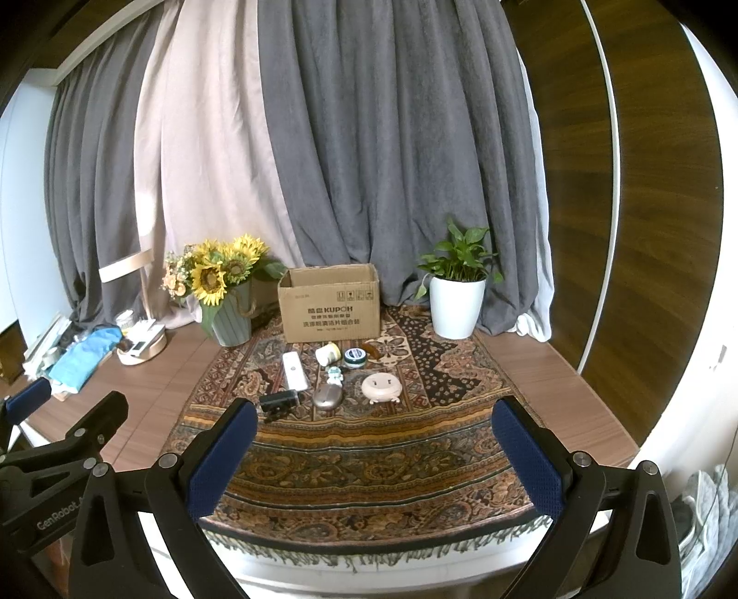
### Now find how far the dark tin at (354, 357) is from point (258, 541). Don't use digits.
forty centimetres

### What depth would a depth sensor at the camera report for the cream round gadget at (382, 387)? Don't use digits.
forty-seven centimetres

### What is the depth value of point (238, 167)? Don't use digits.
fifty-nine centimetres

### Checking: how far is the potted plant at (457, 300) from point (388, 132)? Don't use digits.
forty-two centimetres

### Tell me the distance between the camera and the sunflower vase at (231, 318). Don't use digits.
sixty-two centimetres

### i need the depth for the white remote at (294, 371)
Don't use digits.
fifty-five centimetres

### The open cardboard box at (330, 307) farther than the small figurine at (335, 376) by? Don't use digits.
eleven centimetres

